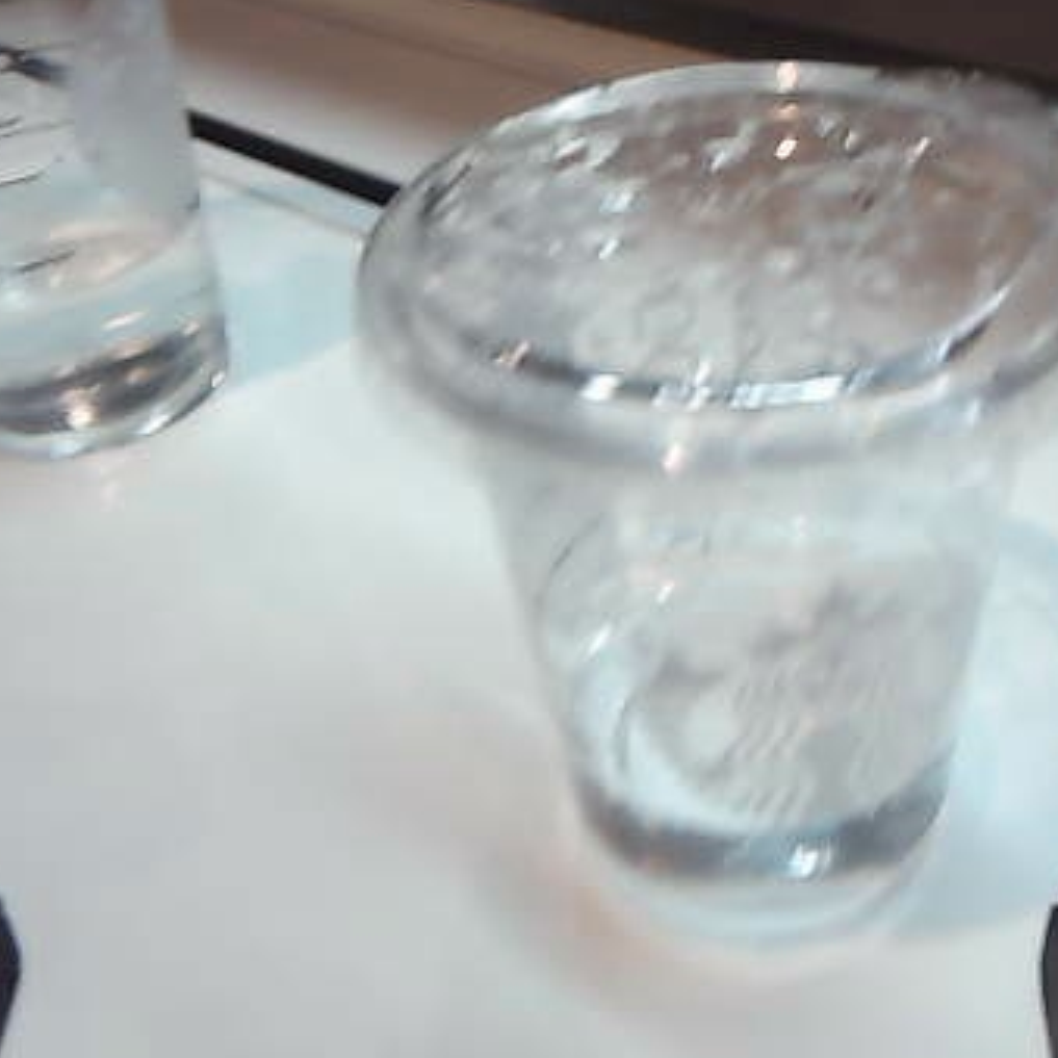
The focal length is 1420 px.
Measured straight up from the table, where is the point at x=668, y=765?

1.6 in

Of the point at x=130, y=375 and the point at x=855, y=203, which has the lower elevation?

The point at x=130, y=375

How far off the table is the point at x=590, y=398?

4.1 in

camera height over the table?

7.6 in

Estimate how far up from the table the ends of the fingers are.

4.3 in

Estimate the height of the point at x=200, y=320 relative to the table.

0.7 in

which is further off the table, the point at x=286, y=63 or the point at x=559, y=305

The point at x=559, y=305

